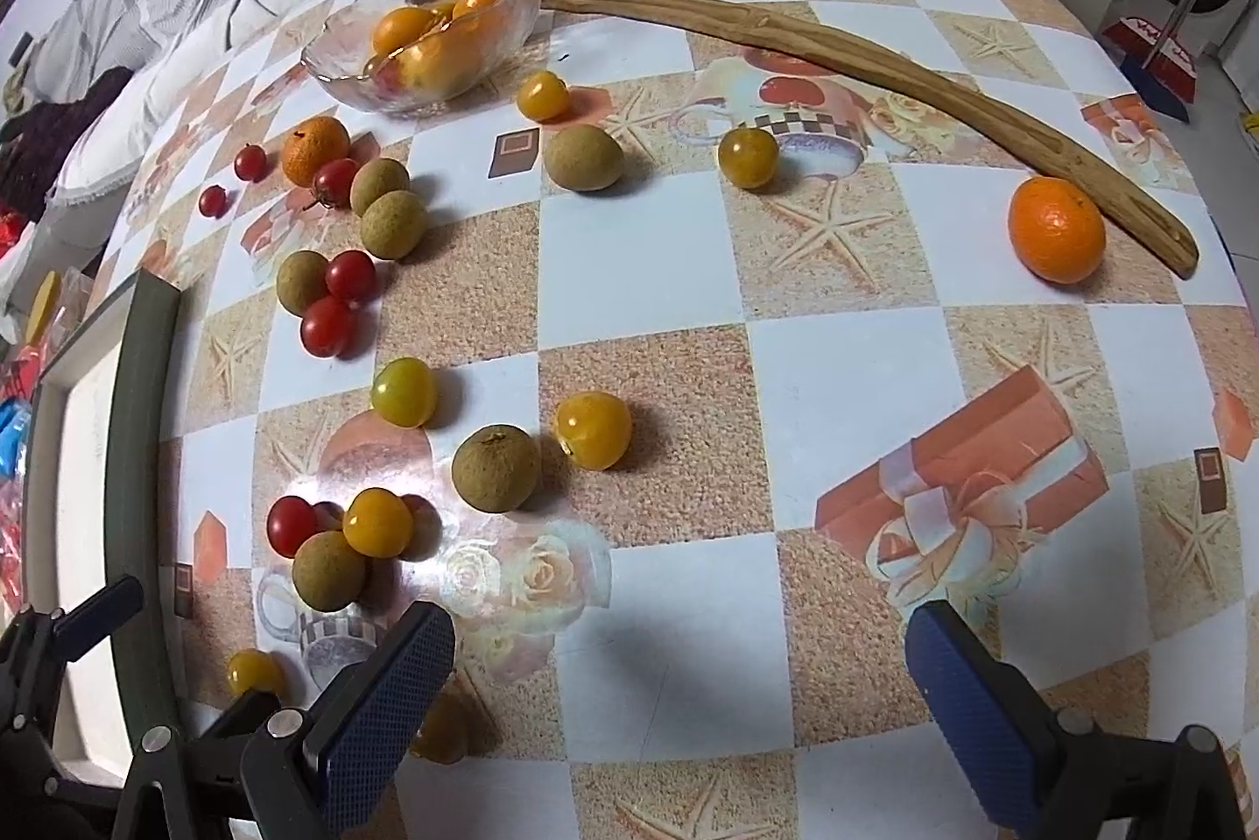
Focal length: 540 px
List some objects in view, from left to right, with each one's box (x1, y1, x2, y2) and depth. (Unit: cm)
red cherry tomato: [266, 495, 319, 559]; 14.6 cm
orange fruit: [280, 116, 350, 187]; 17.5 cm
red cherry tomato: [300, 295, 355, 357]; 16.1 cm
red cherry tomato: [325, 249, 377, 302]; 16.8 cm
yellow cherry tomato: [342, 487, 414, 559]; 14.3 cm
yellow cherry tomato: [371, 357, 438, 428]; 15.0 cm
yellow cherry tomato: [516, 70, 571, 122]; 17.5 cm
yellow cherry tomato: [554, 391, 632, 470]; 14.1 cm
yellow cherry tomato: [717, 126, 779, 190]; 15.8 cm
orange fruit: [1008, 177, 1106, 285]; 13.4 cm

